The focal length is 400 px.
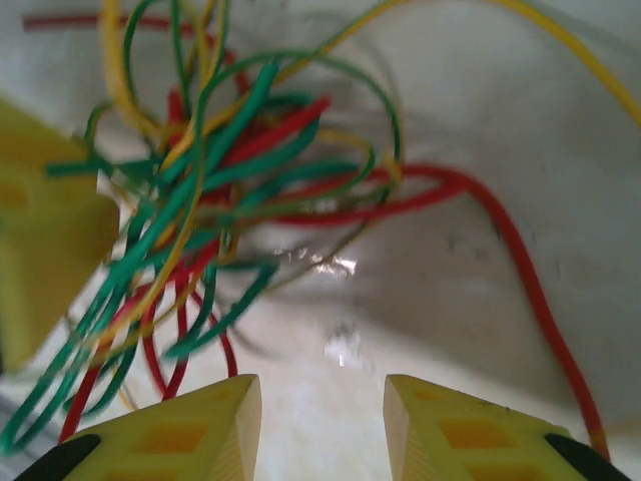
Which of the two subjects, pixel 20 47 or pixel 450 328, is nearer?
pixel 450 328

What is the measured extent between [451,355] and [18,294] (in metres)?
0.096

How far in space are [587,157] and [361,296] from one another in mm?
61

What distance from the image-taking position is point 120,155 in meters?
0.134

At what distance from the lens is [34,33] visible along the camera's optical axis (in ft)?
0.443

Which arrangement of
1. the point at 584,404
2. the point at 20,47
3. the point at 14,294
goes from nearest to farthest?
the point at 14,294 < the point at 584,404 < the point at 20,47

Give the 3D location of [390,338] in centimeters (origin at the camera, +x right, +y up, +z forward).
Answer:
(1.9, -2.6, 10.9)

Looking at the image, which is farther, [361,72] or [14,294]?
[361,72]

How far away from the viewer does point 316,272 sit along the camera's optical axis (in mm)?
113

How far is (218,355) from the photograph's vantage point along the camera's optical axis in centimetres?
14.2

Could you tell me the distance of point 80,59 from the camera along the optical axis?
0.424 feet

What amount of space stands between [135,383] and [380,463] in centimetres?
11.0

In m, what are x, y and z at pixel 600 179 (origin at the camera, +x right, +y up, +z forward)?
(0.056, 0.013, 0.078)

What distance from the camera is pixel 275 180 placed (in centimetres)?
10.2

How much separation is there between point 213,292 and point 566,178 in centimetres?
9.7

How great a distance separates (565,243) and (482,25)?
48 millimetres

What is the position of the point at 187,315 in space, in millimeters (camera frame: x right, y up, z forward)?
(-46, -24, 136)

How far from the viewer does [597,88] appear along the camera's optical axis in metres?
0.074

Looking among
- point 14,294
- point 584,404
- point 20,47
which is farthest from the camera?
point 20,47

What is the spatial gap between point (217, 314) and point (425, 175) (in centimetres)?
8.4

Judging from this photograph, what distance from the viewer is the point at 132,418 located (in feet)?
0.231

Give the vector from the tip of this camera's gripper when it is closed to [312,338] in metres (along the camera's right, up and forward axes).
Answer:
(-0.003, 0.007, 0.028)

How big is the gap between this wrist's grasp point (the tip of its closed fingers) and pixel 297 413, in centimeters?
4.6

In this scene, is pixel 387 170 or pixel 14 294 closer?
pixel 14 294

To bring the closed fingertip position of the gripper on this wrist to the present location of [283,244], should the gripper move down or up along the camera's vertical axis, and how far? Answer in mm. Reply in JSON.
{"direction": "up", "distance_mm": 36}

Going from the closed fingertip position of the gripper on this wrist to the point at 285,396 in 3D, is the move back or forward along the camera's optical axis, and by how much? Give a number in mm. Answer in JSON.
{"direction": "forward", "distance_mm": 40}

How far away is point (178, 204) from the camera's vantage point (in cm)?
9.0
